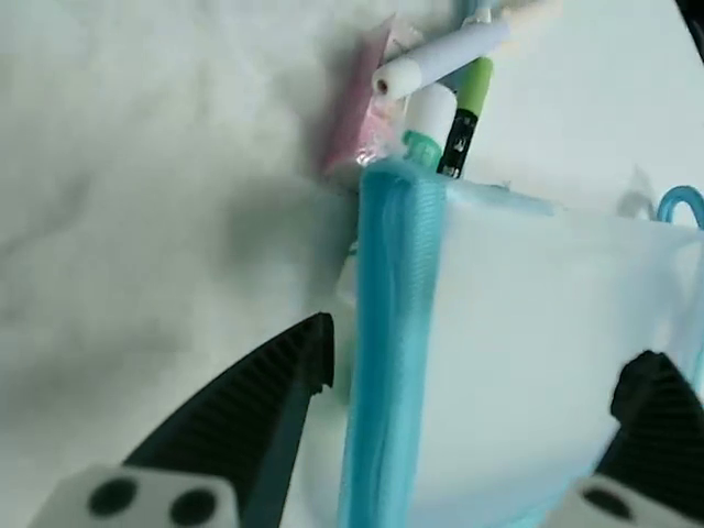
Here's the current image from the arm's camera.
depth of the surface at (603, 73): From the lens, the surface at (603, 73) is about 270 mm away.
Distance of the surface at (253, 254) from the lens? The camera depth at the surface at (253, 254) is 146 mm.
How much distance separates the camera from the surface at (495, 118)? From the viewpoint of this photo, the surface at (495, 118) is 213 mm away.
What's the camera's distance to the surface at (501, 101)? The surface at (501, 101) sits 216 mm from the camera.
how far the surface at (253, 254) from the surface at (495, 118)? distance from the surface at (253, 254) to the surface at (495, 118) is roughly 127 mm
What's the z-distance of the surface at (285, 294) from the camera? The distance from the camera to the surface at (285, 294) is 152 mm.
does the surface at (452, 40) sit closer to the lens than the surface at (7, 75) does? No.
